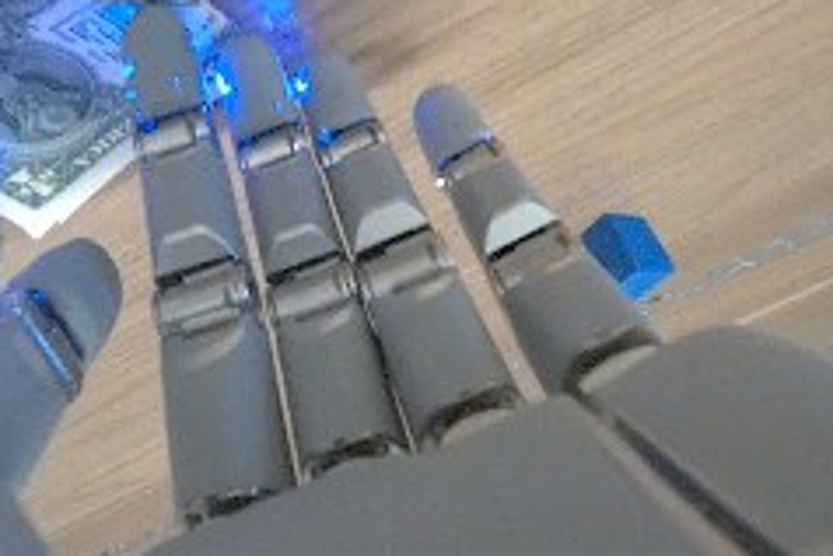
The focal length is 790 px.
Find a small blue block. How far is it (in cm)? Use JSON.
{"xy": [624, 246], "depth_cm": 29.6}
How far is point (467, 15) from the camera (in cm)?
19.4
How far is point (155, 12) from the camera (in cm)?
14.8
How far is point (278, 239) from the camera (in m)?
0.118
